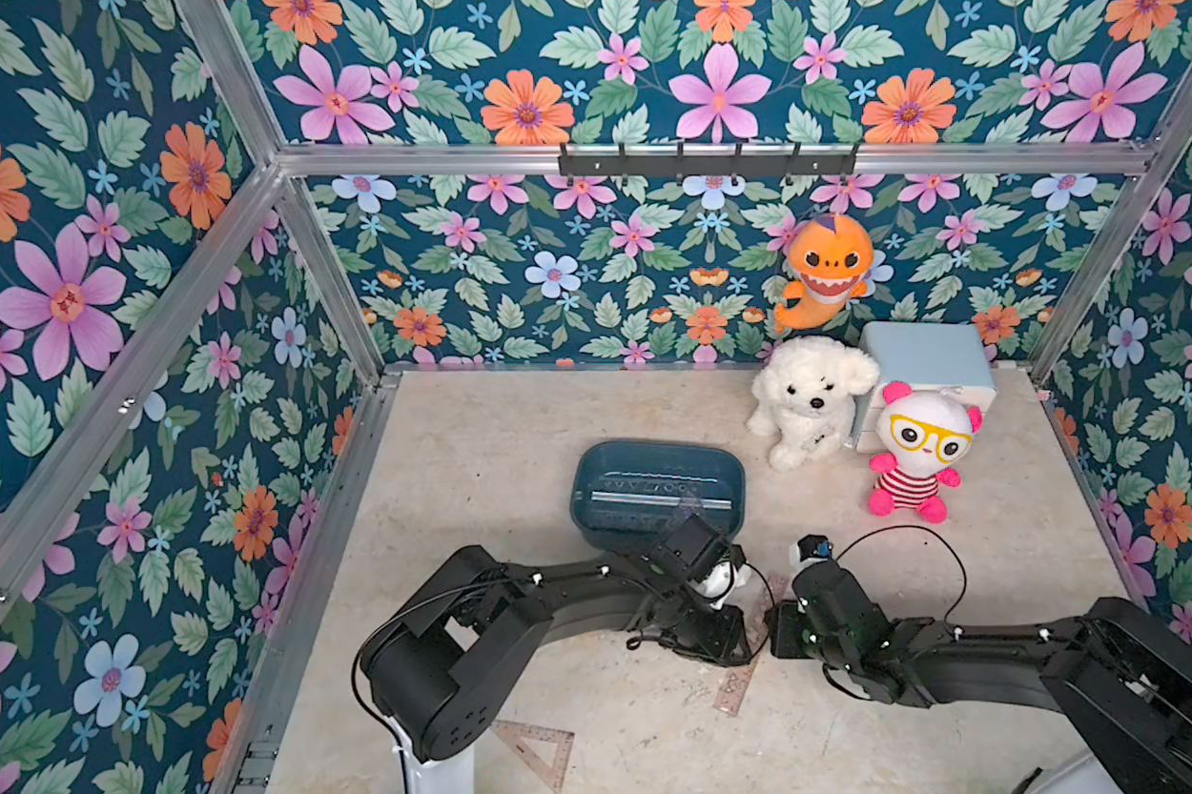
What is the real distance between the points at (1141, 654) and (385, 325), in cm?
113.5
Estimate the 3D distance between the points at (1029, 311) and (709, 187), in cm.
59.9
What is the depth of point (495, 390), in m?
1.22
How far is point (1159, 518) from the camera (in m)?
0.98
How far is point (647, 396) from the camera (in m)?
1.20
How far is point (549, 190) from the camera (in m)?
1.01
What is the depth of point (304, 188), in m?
1.00
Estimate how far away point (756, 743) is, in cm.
83.6
